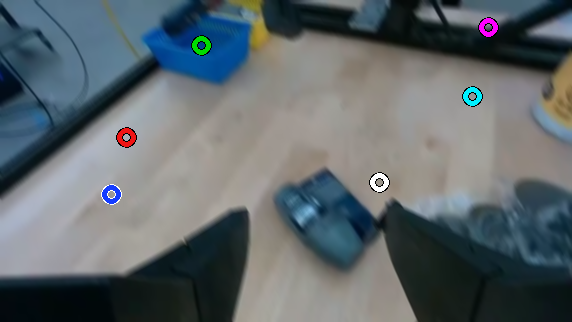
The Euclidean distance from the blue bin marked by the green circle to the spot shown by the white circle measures 42.2 cm.
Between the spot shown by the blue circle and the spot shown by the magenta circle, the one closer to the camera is the spot shown by the blue circle.
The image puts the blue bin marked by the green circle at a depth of 54.6 cm.
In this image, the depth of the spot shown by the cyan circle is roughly 42.0 cm.
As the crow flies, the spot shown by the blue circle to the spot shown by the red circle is 9.7 cm.
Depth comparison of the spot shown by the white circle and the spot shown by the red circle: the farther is the spot shown by the red circle.
